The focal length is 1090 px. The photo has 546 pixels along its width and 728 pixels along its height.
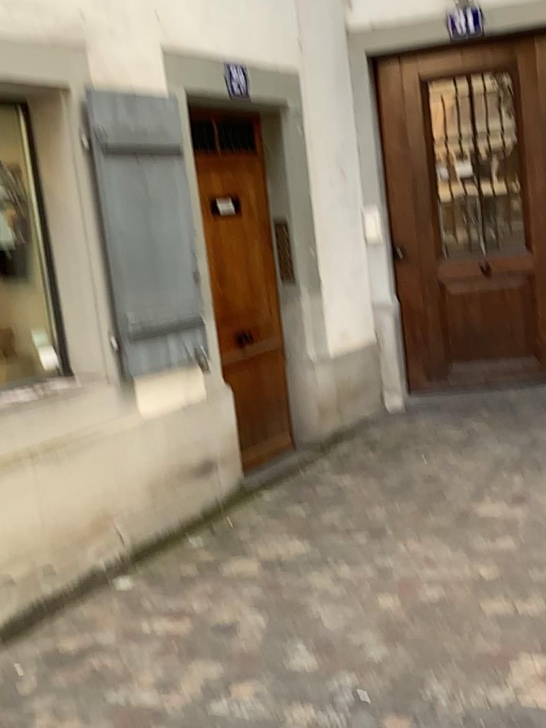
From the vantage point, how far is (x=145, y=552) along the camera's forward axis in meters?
4.76

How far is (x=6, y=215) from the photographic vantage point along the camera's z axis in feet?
15.7

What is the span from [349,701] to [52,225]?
2484mm

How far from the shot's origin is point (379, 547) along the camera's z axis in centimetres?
434

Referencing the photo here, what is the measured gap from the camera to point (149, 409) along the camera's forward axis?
4.84 m

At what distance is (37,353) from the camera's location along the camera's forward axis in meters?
4.78

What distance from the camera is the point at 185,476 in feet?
16.4

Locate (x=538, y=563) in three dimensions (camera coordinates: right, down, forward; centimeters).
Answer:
(97, 72, 390)

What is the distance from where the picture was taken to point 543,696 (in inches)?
115

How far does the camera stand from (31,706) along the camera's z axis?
133 inches

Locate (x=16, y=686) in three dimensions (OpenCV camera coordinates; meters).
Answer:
(-0.83, 1.05, 3.54)

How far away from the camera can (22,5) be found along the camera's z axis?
14.1 ft

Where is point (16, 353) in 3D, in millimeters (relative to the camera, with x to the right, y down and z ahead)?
(-1091, -42, 4725)
